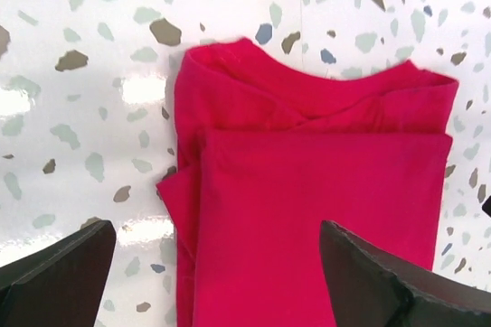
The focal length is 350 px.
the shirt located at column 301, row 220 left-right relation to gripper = Right.
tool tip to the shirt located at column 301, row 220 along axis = 0.06 m.
